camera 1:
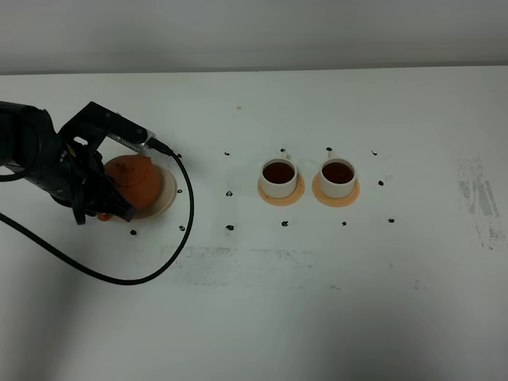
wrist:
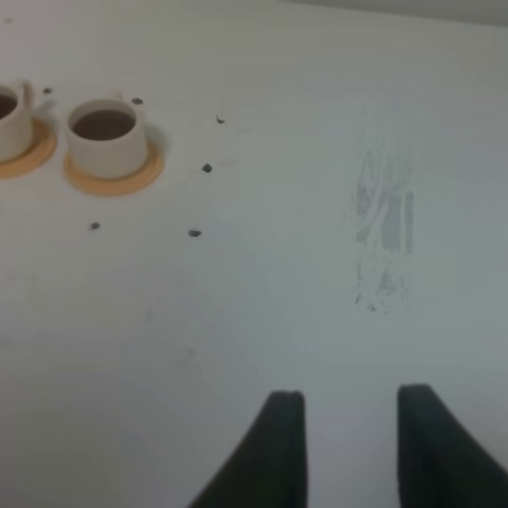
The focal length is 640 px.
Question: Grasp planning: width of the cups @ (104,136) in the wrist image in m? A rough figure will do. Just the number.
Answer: 0.05

